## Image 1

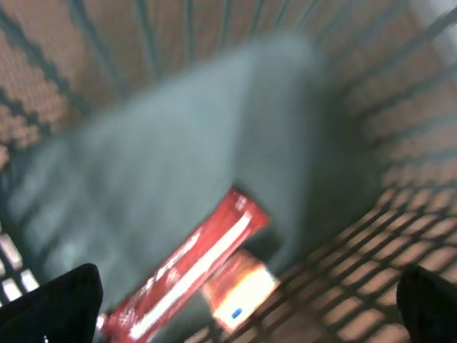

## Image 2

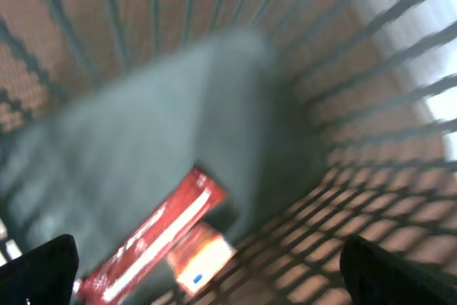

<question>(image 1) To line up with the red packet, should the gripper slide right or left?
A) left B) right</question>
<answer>A</answer>
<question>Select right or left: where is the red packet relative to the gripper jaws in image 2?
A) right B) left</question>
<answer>B</answer>
